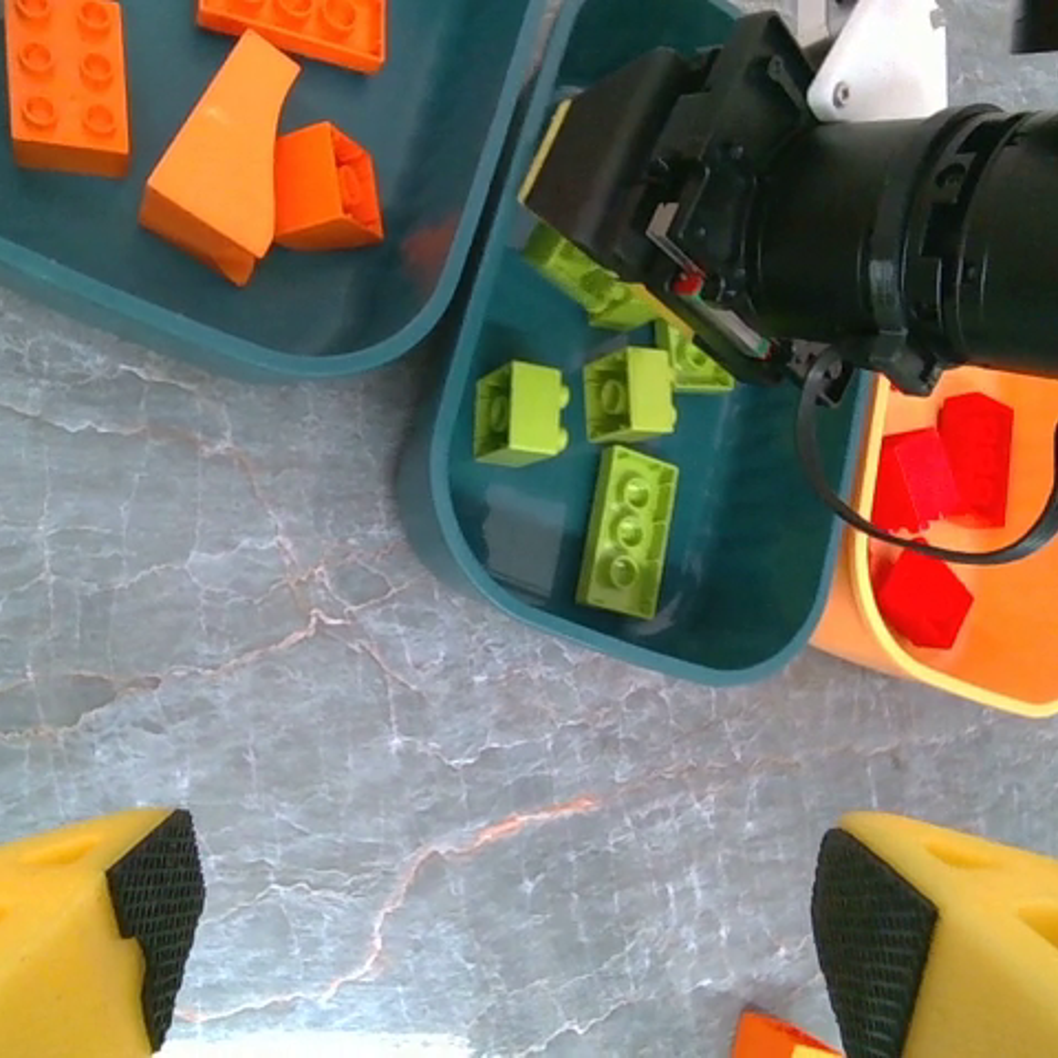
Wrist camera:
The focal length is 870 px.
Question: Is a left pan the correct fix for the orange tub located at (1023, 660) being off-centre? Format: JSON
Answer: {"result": "no"}

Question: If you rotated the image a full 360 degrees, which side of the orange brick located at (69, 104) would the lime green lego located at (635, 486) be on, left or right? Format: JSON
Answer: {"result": "right"}

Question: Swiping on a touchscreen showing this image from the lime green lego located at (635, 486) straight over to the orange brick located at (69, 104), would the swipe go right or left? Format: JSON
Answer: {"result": "left"}

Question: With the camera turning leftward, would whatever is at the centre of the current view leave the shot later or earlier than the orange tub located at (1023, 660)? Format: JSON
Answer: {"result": "later"}

